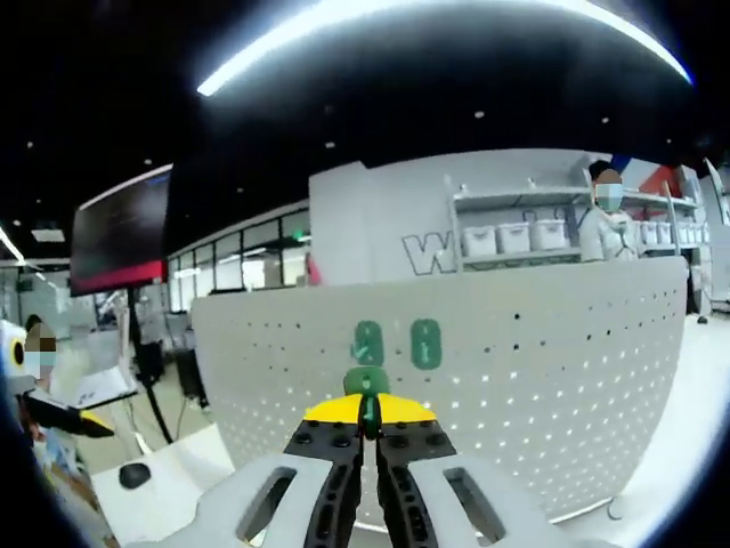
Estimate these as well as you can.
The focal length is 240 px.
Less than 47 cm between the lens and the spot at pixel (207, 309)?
yes
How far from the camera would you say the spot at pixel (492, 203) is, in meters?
around 2.075 m
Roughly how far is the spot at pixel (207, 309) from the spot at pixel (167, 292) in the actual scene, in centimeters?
around 630.9 cm
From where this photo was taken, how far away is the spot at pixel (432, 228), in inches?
around 104.0 in
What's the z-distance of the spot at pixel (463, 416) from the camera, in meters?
around 0.186 m
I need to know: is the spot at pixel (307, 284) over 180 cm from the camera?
yes
